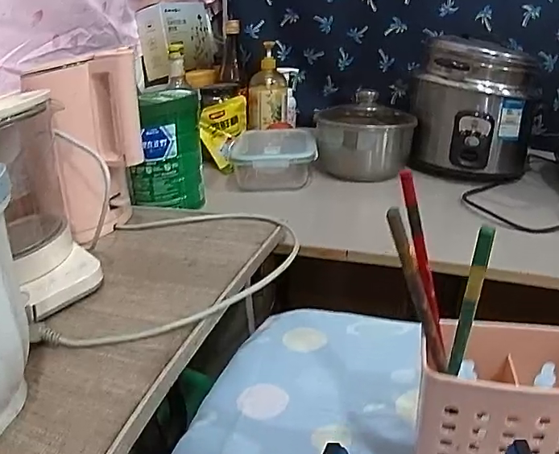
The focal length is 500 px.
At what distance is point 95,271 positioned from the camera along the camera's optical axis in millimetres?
522

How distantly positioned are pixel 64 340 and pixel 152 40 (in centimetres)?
75.5

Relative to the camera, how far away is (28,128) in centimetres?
48.8

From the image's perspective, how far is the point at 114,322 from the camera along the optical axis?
0.474m

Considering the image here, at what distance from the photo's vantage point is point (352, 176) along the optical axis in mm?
880

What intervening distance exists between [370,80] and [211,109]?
1.357 ft

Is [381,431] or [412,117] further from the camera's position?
[412,117]

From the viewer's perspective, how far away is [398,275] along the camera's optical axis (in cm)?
65.6

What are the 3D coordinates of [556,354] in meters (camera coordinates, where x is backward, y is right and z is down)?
(-0.288, 0.185, 0.084)

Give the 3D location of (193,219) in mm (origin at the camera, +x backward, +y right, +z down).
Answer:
(-680, -119, -13)

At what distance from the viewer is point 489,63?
0.782m

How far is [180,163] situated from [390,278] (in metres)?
0.354

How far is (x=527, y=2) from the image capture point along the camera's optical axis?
36.19 inches

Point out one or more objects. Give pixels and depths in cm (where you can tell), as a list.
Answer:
- rice cooker (477, 113): 80.3 cm
- blender (38, 205): 60.3 cm
- pink perforated utensil holder (541, 439)
- green can (171, 149): 72.0 cm

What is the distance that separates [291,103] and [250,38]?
24.3 centimetres

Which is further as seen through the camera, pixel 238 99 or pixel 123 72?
pixel 238 99

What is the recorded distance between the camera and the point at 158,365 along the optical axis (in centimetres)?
41.2
